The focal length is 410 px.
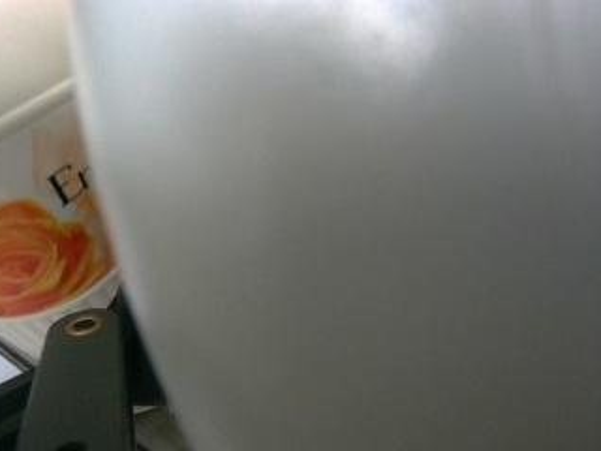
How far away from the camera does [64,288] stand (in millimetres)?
82

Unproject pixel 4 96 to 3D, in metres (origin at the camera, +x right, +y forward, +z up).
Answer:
(-0.048, 0.062, 0.021)

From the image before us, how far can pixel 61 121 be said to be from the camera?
0.06 meters

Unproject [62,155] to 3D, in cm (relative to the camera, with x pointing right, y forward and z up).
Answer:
(-4.0, 6.6, 1.2)

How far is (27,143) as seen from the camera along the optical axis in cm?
6.7

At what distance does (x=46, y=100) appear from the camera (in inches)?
2.62

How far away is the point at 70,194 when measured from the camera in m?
0.07

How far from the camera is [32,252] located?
79 millimetres

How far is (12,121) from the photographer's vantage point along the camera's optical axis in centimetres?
6.3

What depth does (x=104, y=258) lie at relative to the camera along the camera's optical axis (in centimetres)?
7.7

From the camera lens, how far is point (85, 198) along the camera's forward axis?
0.07 metres
